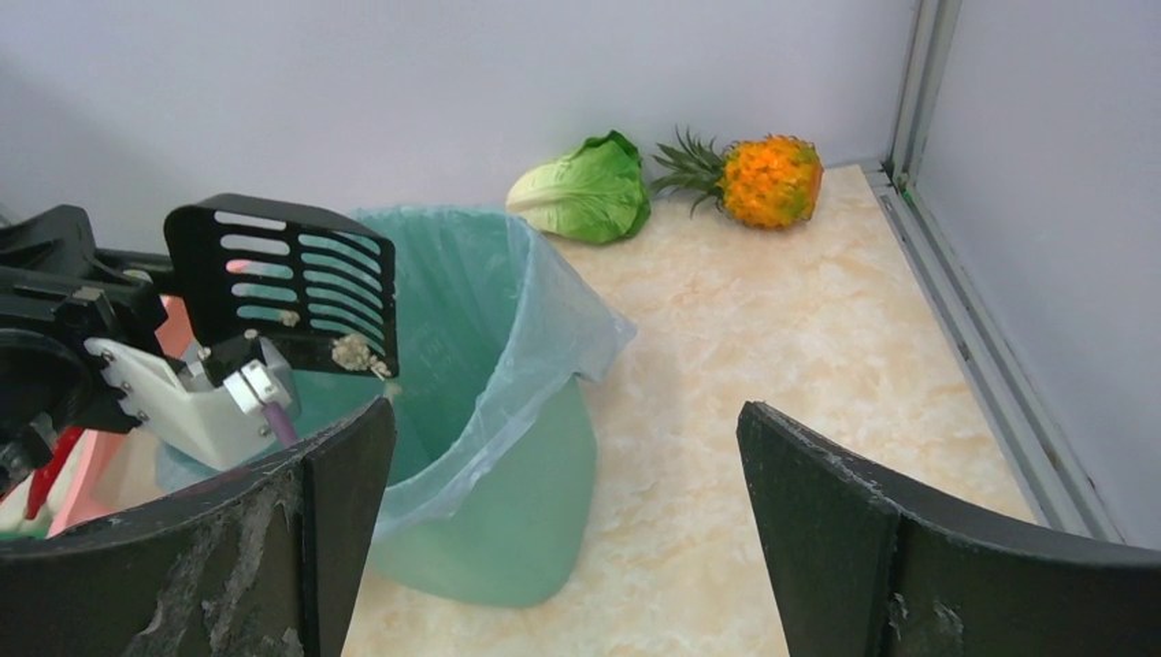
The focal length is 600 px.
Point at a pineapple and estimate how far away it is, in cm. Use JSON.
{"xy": [760, 178], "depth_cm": 62.8}
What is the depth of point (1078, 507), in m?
0.464
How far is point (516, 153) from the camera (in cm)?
74.5
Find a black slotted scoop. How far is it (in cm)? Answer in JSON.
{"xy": [284, 267], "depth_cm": 31.6}
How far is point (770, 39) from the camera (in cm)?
64.0
